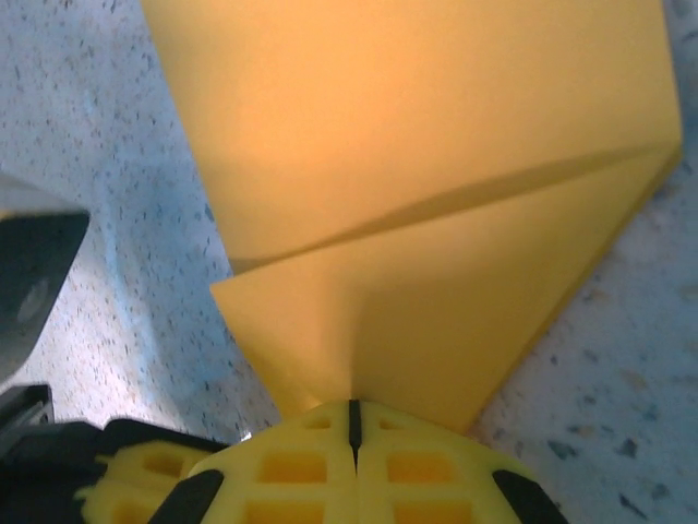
the surface at [214, 372] to the surface at [375, 258] straight line: 8.2 centimetres
the surface at [375, 258] depth from viewpoint: 8.1 centimetres
the surface at [116, 472] camera depth: 9.8 centimetres
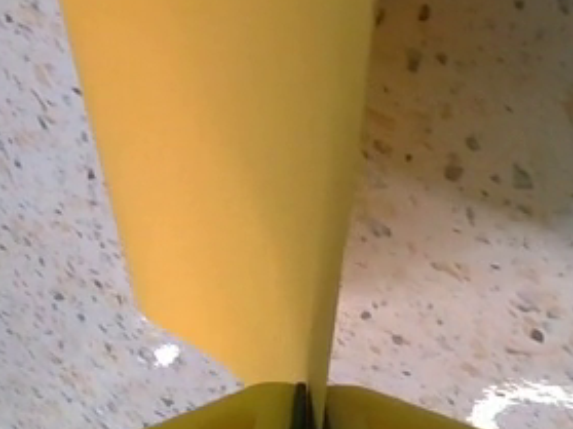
the surface at [454, 97] to the surface at [358, 58] straight line: 1.4 centimetres
the surface at [15, 269] depth from viewpoint: 21.0 centimetres
the surface at [198, 128] camera depth: 13.6 centimetres
